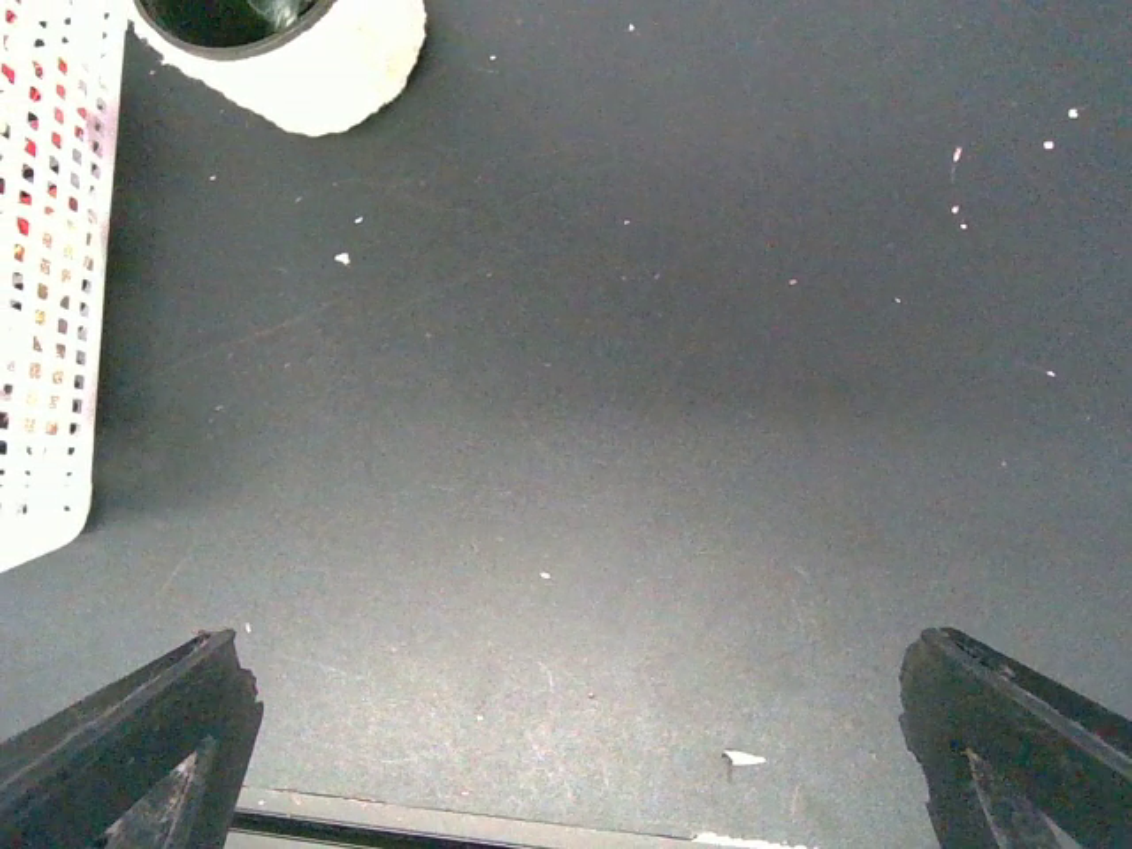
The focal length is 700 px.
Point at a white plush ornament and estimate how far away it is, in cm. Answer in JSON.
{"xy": [315, 78], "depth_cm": 25.9}
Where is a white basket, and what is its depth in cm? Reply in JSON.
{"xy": [61, 84], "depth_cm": 29.6}
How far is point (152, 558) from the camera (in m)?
0.303
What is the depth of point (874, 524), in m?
0.246
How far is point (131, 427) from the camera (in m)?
0.312
